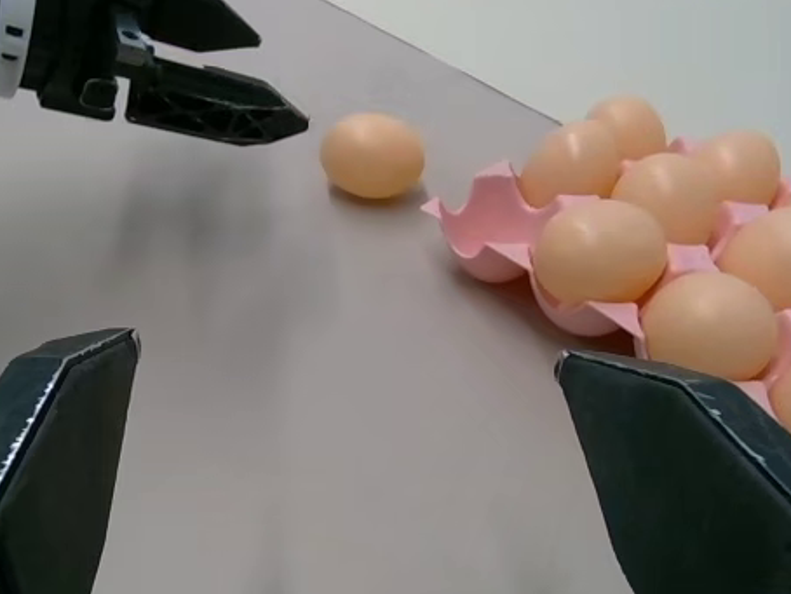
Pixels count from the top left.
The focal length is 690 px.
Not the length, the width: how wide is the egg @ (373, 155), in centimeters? 4.9 cm
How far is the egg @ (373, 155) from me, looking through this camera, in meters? 0.316 m
